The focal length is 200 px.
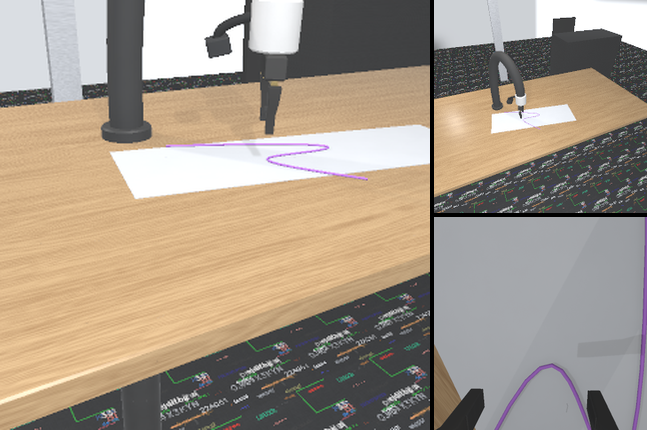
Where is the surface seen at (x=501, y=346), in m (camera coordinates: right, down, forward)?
(-0.033, 0.020, 0.174)

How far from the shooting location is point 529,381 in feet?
0.595

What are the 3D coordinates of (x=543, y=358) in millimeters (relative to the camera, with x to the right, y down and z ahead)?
(3, 31, 175)

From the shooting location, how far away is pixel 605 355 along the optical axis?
0.566 ft

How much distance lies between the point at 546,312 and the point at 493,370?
7.0 centimetres

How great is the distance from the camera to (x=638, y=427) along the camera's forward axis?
0.623ft

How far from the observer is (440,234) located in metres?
0.153

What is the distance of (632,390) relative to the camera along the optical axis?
0.180 meters

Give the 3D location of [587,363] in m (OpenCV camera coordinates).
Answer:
(0.042, 0.035, 0.175)

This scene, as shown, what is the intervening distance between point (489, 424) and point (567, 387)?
0.084 m

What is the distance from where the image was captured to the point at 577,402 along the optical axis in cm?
18.3

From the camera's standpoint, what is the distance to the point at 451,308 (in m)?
0.167

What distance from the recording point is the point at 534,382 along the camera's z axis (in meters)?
0.181

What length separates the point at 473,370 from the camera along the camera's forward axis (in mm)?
180

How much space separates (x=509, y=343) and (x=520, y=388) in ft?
0.138
